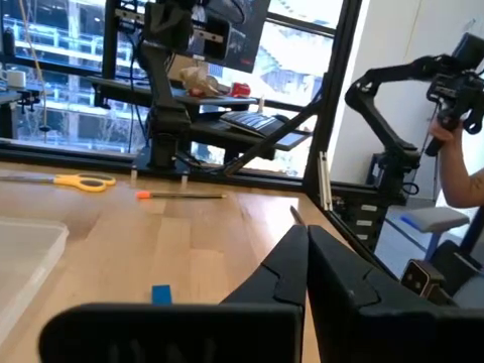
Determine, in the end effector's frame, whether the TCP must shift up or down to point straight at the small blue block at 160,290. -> Down
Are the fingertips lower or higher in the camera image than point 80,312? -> Higher
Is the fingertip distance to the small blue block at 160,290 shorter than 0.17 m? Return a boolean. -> False
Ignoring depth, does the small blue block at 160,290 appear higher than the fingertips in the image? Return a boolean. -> False
